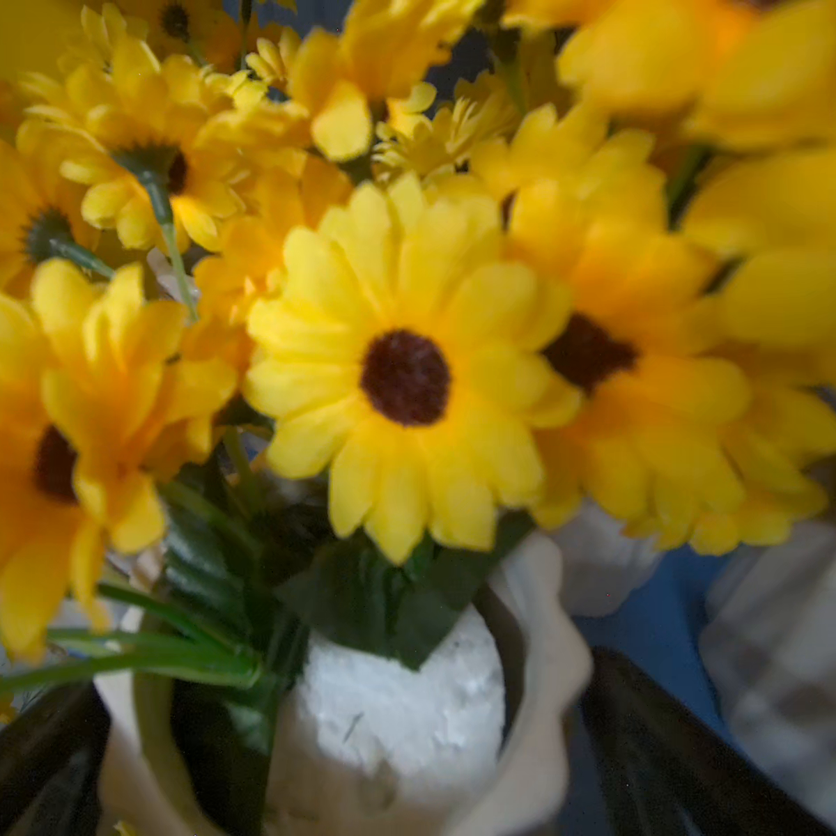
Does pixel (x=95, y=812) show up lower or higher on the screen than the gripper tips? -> lower
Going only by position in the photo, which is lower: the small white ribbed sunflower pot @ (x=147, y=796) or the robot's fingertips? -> the small white ribbed sunflower pot @ (x=147, y=796)
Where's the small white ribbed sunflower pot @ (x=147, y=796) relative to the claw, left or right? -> left
